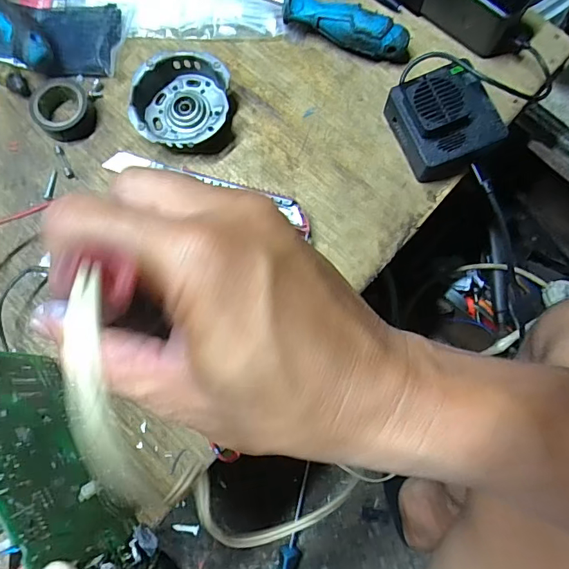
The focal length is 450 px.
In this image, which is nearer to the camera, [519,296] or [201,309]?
[201,309]

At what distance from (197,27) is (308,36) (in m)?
0.101

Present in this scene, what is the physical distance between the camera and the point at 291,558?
2.042 ft

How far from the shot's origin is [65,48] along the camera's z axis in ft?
1.319

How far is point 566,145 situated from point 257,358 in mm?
551

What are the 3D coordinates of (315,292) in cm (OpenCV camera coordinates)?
(1.0, 0.3, 14.4)

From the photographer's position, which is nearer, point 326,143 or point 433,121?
point 433,121

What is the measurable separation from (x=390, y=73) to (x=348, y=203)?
126 millimetres

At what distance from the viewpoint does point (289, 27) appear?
0.410m

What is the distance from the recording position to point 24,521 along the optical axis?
0.222 metres

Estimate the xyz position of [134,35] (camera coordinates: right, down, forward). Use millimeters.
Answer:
(-138, -228, 414)

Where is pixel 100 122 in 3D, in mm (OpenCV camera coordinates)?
(-164, -144, 403)

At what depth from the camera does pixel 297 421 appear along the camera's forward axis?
13.7 cm

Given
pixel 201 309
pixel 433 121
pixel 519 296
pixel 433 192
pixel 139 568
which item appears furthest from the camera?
pixel 519 296

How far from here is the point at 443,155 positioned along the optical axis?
1.173ft

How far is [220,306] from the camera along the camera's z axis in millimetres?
127

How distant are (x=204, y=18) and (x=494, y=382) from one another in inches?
15.84

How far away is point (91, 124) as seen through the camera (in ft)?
1.320

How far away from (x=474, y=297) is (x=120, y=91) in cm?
50.4

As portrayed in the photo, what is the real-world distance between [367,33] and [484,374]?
1.074ft

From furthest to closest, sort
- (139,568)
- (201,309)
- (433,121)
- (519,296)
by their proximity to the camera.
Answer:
(519,296) → (433,121) → (139,568) → (201,309)

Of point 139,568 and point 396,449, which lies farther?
point 139,568

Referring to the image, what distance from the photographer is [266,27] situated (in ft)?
1.344
